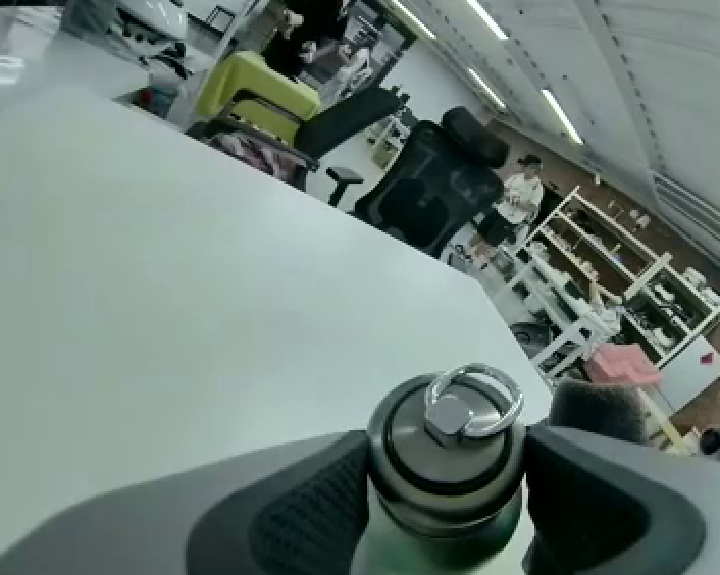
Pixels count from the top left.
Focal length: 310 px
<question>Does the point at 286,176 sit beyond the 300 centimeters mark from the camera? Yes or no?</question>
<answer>no</answer>
